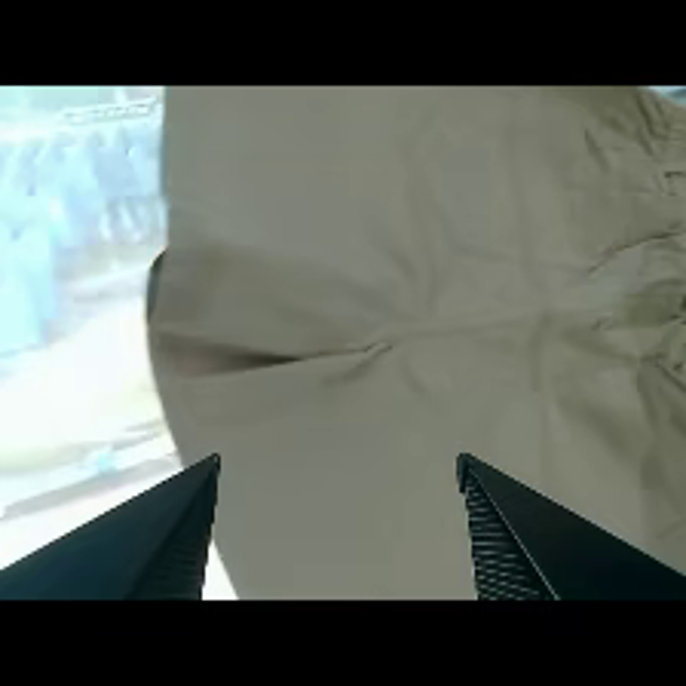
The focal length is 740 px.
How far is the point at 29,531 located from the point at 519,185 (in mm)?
325

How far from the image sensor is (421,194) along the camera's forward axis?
0.41 meters

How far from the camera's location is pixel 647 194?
18.39 inches

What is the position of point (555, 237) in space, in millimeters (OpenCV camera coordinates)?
(140, -70, 437)

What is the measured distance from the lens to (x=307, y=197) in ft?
1.29

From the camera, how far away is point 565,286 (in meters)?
0.43

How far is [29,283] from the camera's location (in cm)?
34.6

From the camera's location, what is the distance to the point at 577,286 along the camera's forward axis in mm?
433

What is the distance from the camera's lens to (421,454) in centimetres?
38.9

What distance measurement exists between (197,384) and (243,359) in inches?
1.03

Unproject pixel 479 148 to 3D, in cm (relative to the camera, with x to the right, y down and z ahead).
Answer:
(9.4, -12.2, 43.3)

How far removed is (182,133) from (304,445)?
0.17 meters

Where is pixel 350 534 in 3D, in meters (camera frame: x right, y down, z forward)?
(0.016, 0.091, 0.371)

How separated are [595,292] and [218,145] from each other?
0.764 feet

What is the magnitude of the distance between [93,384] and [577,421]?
0.869 ft

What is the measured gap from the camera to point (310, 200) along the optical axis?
392mm

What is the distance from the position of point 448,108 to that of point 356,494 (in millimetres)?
230

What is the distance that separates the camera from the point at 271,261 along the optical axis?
1.243ft
